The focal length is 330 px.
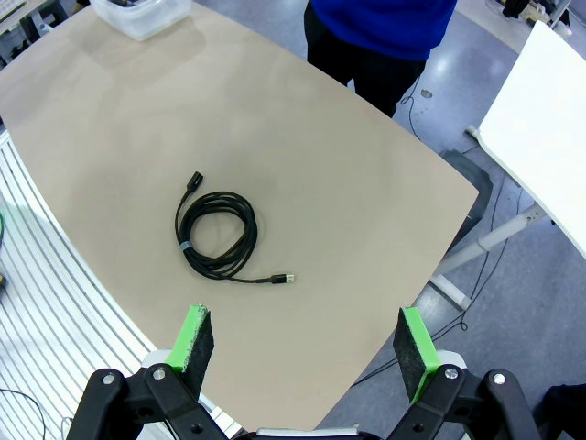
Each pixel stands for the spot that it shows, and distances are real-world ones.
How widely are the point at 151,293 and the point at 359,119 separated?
494 mm

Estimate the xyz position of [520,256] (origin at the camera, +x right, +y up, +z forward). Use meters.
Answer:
(1.256, -0.163, 1.551)

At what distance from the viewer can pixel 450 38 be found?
2196mm

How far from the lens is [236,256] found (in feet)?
1.63

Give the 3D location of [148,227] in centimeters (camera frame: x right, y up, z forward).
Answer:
(-23.7, -0.2, 51.2)

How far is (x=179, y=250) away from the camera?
503 millimetres

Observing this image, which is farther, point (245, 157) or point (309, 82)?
point (309, 82)

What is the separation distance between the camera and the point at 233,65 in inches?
25.89

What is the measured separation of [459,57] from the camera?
2106 mm

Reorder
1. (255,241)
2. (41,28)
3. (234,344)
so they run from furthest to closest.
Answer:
(41,28)
(255,241)
(234,344)

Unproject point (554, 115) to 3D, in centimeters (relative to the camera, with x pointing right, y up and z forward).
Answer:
(80.0, 33.9, 76.1)

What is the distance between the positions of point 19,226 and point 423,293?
153.8 centimetres

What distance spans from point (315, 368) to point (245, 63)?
612 millimetres

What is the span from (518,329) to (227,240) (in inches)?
64.15

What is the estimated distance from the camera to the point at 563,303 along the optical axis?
1.47 meters

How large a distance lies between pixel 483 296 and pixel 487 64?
1.87m

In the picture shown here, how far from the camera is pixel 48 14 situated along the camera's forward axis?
1363 mm

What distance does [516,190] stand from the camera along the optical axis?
170.8 centimetres

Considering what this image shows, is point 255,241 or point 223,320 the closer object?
point 223,320

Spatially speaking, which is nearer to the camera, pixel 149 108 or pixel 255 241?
pixel 255 241

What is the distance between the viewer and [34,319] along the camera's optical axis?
1.829 feet

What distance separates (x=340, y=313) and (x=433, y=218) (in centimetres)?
24.5

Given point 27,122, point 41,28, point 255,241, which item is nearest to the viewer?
point 255,241
